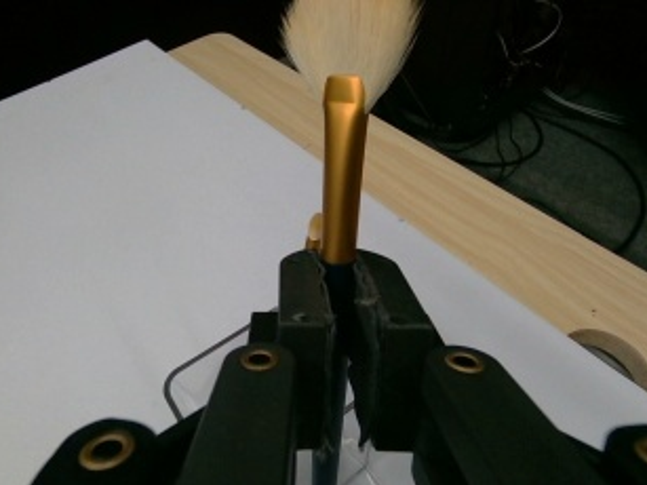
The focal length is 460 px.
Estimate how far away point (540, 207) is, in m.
1.221
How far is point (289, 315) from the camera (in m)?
0.078
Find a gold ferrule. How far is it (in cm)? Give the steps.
Pixel: (342, 95)
Opposite edges: (343, 262), (346, 77)
Size in the image = √((346 − 343)² + (262 − 77)²) = 185 px
Real size ≈ 3.6 cm
Depth = focal length × real size ÷ size in the image = 460 × 3.6 ÷ 185 = 9.0 cm
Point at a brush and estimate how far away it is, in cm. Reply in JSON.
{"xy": [346, 36], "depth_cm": 8.4}
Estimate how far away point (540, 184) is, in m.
1.271
